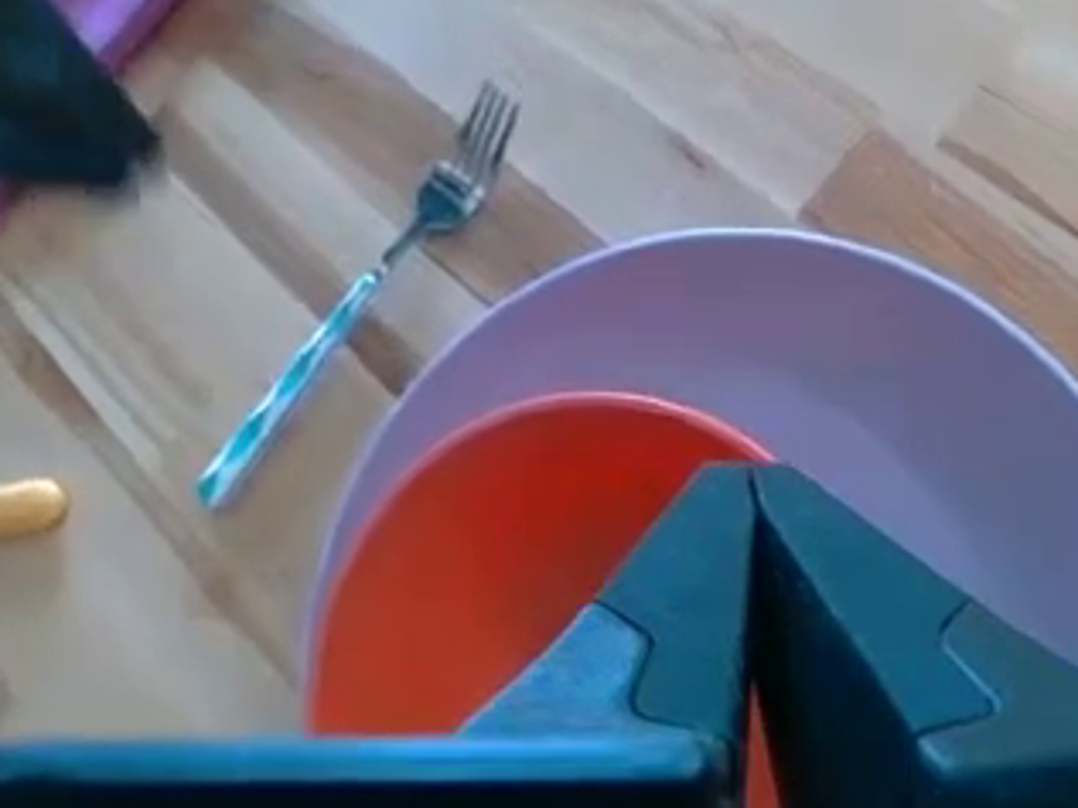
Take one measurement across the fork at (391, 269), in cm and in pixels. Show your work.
Actual size ≈ 18.3 cm
Endpoints: (218, 507), (513, 102)
Apparent size = √((513 - 218)² + (507 - 102)²) = 501 px
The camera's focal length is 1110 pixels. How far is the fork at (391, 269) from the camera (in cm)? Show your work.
Depth = focal length · actual size / apparent size = 1110 · 18.3 / 501 = 40.5 cm
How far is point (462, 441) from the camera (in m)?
0.285
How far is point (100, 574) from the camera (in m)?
0.418
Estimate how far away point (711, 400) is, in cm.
35.3
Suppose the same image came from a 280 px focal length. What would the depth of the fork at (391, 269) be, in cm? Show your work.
Depth = focal length · actual size / apparent size = 280 · 18.3 / 501 = 10.2 cm
